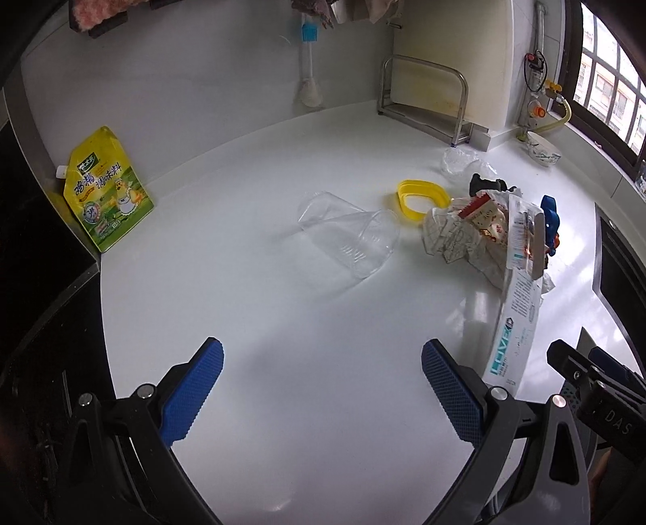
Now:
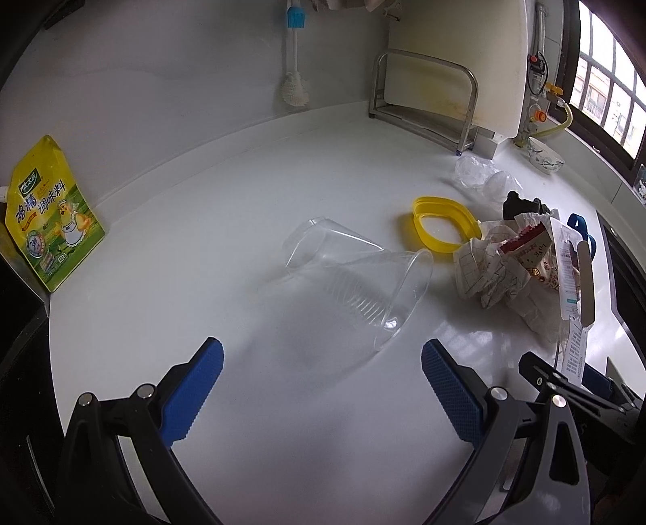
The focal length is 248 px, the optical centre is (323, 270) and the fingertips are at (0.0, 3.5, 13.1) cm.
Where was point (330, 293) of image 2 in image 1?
[328, 243]
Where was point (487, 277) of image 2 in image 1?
[444, 235]
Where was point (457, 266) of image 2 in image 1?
[424, 229]
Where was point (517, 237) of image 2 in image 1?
[469, 205]
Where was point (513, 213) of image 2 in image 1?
[475, 190]
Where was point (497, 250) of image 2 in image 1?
[454, 216]
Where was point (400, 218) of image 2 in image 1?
[388, 196]
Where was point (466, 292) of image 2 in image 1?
[431, 249]
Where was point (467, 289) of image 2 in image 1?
[432, 246]
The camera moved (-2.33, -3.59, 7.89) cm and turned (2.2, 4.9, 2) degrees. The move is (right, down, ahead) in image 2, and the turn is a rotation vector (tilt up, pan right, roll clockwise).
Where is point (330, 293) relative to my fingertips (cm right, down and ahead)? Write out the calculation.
Same point in image 1: (328, 243)
Lens distortion: small
Corrected for the turn = (328, 243) rotated by (-2.2, -4.9, -2) degrees = (306, 253)
Shift in y = 253 - 293 = -40 px
Pixels from centre = 253 - 270 = -17 px
Depth = (focal length × move down - pixels from centre × move ahead) / shift = (248 × (-3.59) - (-17) × 7.89) / (-40) = (-890.32 - (-134.13)) / (-40) = -756.19 / (-40) = 18.9 cm
Right of the camera = (x - centre x) × depth / focal length = (330 - 323) × 18.9 / 248 = 0.5 cm
Down from the camera = (y - centre y) × depth / focal length = (293 - 270) × 18.9 / 248 = 1.8 cm
From the fingertips = (right, down, depth) - fingertips = (0.5, 1.8, 18.9) - (0.0, 3.5, 13.1) = (0.5, -1.7, 5.8) cm
If I closed now, would that point be between the fingertips? no
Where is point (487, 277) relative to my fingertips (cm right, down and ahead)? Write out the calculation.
Same point in image 1: (444, 235)
Lens distortion: too large to triangulate
Depth by eye ≈ 16.0 cm
Right of the camera ≈ 12.6 cm
Down from the camera ≈ 0.5 cm
From the fingertips = (right, down, depth) - fingertips = (12.6, 0.5, 16.0) - (0.0, 3.5, 13.1) = (12.6, -3.0, 2.9) cm
If I closed now, would that point be between the fingertips? no
